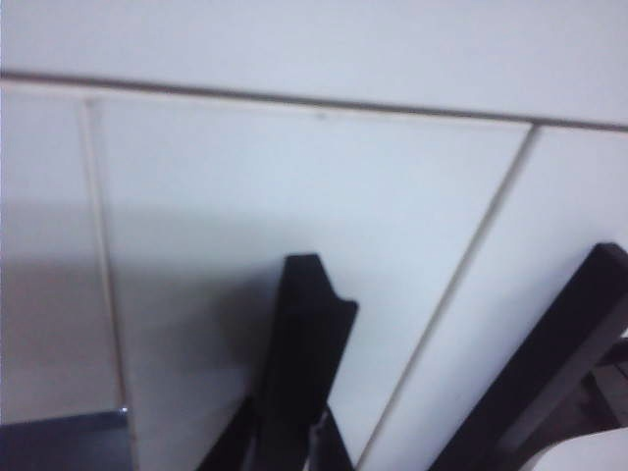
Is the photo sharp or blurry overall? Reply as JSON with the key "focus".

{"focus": "blurry"}

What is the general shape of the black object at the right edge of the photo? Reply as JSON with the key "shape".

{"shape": "long straight bar"}

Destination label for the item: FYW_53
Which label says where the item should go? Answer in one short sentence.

The item should go to the place labelled FYW_53.

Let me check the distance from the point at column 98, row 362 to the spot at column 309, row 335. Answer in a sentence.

The distance of the point at column 98, row 362 from the spot at column 309, row 335 is about 4.4 cm.

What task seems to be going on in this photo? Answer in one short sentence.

The task isn't clear, as no object is plainly being handled in this close-up of a pale panelled surface.

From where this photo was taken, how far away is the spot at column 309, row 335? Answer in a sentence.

Relative to the camera, the spot at column 309, row 335 sits at a depth of 7.4 cm.

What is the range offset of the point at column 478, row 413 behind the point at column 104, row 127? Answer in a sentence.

The point at column 478, row 413 sits deeper in the scene than the point at column 104, row 127, by 7.3 cm.

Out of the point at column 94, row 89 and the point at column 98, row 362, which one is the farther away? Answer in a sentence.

Of the point at column 94, row 89 and the point at column 98, row 362, the more distant from the viewpoint is the point at column 98, row 362.

